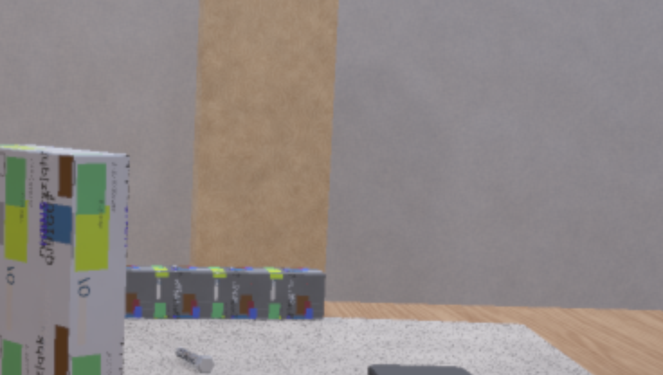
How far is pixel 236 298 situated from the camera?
1.24m

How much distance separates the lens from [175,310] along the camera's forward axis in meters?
1.22

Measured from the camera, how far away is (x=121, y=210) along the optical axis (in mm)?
735

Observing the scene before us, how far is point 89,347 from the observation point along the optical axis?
725 millimetres

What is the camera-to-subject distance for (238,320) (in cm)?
123.6

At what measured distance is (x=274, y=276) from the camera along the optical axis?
1243 mm
